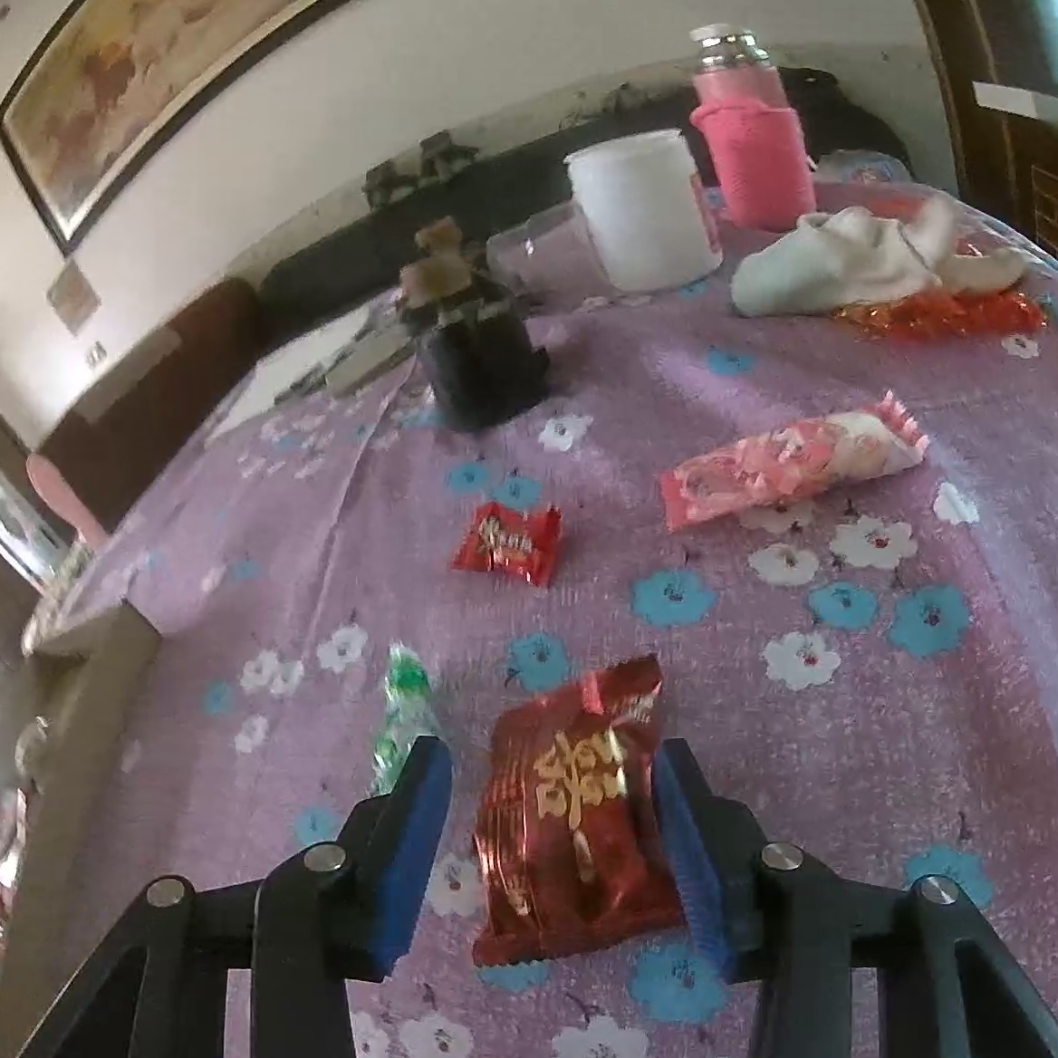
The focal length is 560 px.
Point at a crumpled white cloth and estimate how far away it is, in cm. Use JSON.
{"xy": [849, 255], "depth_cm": 19.0}
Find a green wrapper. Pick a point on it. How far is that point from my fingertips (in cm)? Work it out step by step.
Where the fingertips would meet: pixel (548, 760), depth ≈ 12.9 cm
Green wrapper: pixel (402, 709), depth ≈ 16.4 cm
Forward = object depth − fingertip depth = 16.4 − 12.9 = 3.5 cm
Right of the fingertips ≈ -4.4 cm
Down from the fingertips ≈ -0.5 cm
Total distance = √(forward² + right² + down²) = √(3.5² + (-4.4)² + (-0.5)²) = 5.6 cm
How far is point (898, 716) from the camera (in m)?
0.12
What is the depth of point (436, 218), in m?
1.17
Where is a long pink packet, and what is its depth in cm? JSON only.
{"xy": [794, 466], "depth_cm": 16.1}
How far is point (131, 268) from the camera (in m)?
1.43
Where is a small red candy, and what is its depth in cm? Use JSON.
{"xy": [508, 545], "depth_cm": 19.6}
